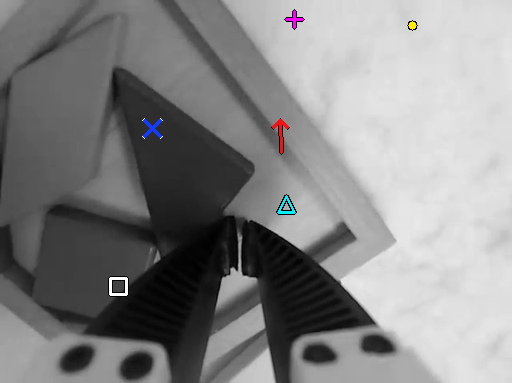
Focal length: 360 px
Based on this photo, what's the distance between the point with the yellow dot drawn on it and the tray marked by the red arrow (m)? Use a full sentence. Straight-line distance, the point with the yellow dot drawn on it to the tray marked by the red arrow: 0.045 meters.
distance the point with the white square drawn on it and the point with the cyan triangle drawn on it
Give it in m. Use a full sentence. The distance of the point with the white square drawn on it from the point with the cyan triangle drawn on it is about 0.067 meters.
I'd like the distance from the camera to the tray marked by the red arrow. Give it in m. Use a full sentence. The camera depth at the tray marked by the red arrow is 0.111 meters.
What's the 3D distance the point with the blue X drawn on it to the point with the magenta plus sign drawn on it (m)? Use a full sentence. The point with the blue X drawn on it and the point with the magenta plus sign drawn on it are 0.052 meters apart.
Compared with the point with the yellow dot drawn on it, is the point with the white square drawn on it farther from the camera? Yes
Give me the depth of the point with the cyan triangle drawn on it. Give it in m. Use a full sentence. In camera coordinates, the point with the cyan triangle drawn on it has a depth of 0.125 meters.
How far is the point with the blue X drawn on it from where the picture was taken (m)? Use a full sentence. The distance from the camera to the point with the blue X drawn on it is 0.110 meters.
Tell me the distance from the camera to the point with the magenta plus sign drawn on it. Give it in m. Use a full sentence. From where the picture was taken, the point with the magenta plus sign drawn on it is about 0.101 meters away.
